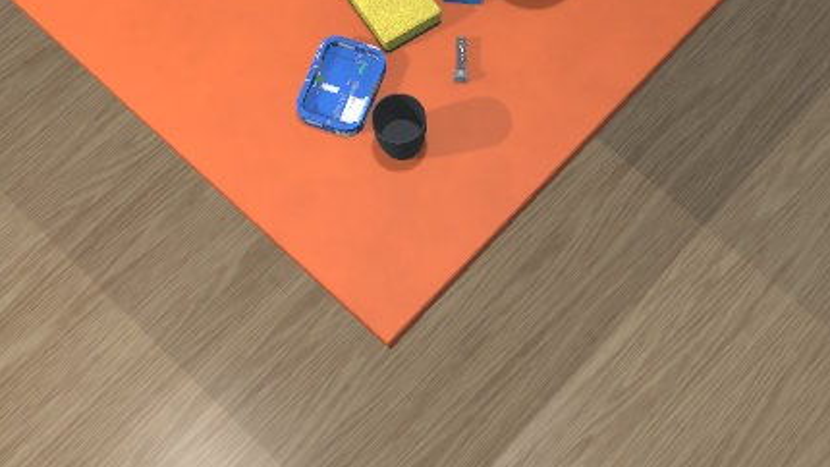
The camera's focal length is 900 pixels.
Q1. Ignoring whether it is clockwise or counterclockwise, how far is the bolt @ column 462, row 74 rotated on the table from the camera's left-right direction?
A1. 88°

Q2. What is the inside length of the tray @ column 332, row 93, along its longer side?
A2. 9 cm

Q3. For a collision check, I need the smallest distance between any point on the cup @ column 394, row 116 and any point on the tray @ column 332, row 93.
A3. 2 cm

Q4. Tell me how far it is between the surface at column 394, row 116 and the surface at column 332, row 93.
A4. 7 cm

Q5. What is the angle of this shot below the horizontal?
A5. 71°

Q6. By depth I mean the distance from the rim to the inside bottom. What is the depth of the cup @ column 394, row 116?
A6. 5 cm

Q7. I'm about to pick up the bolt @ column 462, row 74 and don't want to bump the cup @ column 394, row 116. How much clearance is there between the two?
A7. 6 cm

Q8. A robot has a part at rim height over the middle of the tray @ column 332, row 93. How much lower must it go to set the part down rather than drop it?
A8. 1 cm

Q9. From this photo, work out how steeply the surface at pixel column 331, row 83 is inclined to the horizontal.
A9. 0°

